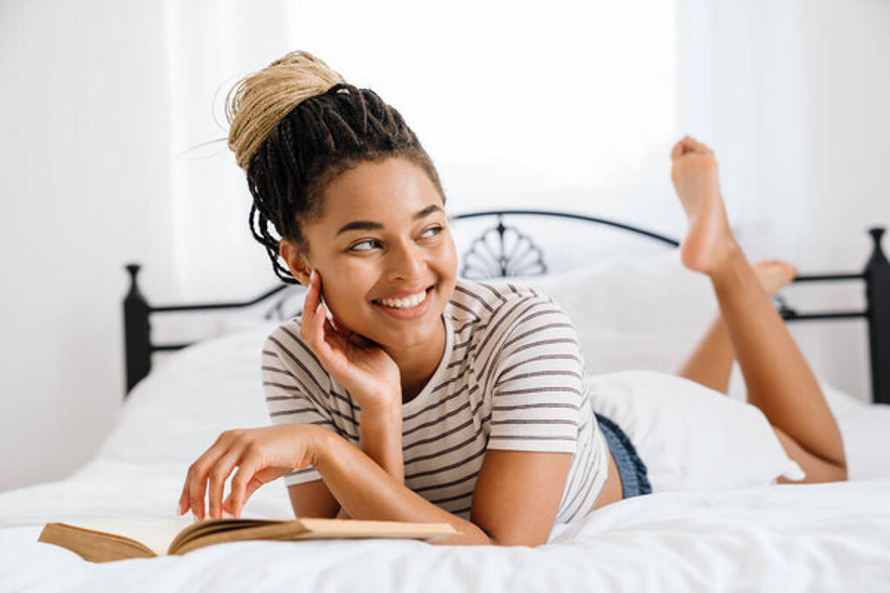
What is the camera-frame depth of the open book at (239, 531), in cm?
76.3
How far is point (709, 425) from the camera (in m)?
1.463
